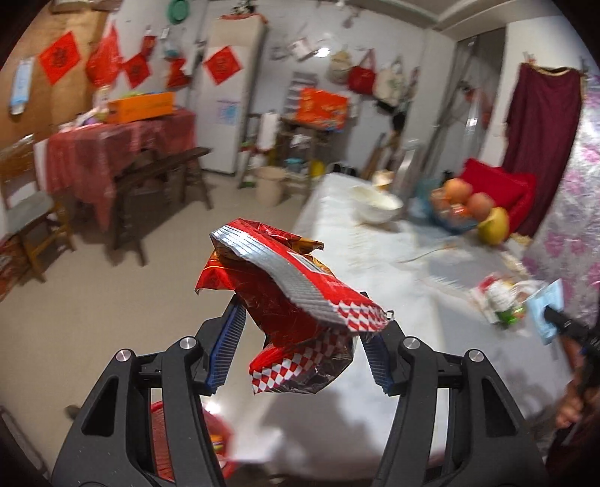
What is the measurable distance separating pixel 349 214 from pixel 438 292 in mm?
262

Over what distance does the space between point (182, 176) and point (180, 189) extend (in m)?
0.12

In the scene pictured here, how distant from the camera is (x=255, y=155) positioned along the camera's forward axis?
2113 mm

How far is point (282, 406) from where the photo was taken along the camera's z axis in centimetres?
16.7

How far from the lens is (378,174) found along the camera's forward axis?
658mm

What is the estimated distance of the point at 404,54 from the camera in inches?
64.52

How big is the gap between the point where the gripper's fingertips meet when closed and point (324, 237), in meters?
0.29

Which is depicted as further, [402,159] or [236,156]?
[236,156]

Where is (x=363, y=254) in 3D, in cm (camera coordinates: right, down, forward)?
(11.0, 2.5, 39.7)

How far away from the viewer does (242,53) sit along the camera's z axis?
1625 millimetres

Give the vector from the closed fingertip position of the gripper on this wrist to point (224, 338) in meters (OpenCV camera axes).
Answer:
(-0.029, 0.003, -0.051)

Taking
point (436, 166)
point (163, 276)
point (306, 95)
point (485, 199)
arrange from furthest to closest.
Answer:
point (436, 166)
point (306, 95)
point (163, 276)
point (485, 199)

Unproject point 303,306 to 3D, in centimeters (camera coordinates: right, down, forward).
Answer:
(0.1, 2.0, 6.9)

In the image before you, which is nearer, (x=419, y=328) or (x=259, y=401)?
(x=259, y=401)

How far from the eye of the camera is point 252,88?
2036 millimetres

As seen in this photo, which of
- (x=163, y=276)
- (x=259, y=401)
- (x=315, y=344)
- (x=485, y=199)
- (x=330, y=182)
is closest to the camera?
(x=315, y=344)

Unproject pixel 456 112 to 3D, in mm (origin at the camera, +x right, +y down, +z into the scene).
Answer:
(1698, -1382, 1807)

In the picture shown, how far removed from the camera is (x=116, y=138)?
2.574ft

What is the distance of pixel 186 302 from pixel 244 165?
147.9 centimetres

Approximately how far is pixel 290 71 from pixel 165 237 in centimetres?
202.2

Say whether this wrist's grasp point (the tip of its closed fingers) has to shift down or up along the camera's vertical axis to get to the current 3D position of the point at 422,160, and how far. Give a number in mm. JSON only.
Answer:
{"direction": "up", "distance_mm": 234}

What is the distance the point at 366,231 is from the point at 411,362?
0.42 metres

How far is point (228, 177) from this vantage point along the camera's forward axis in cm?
238.4

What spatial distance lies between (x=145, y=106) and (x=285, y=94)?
1.60 metres

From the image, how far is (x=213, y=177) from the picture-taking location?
2.32m

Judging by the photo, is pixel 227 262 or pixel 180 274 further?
pixel 180 274

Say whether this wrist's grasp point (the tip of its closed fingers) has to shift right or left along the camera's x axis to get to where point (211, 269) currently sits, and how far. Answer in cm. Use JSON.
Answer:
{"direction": "left", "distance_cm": 3.7}
